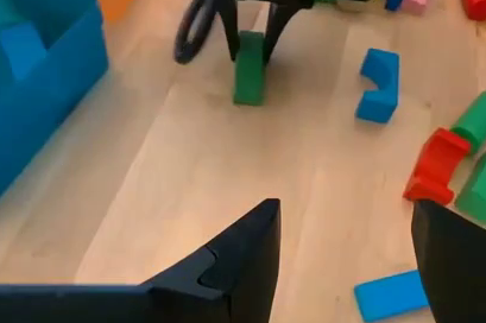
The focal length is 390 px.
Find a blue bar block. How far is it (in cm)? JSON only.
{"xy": [390, 296], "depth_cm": 26.3}
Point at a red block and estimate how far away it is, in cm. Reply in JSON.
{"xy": [478, 0], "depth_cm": 42.3}
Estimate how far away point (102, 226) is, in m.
0.273
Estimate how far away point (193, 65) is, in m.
0.352
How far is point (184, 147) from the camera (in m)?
0.311
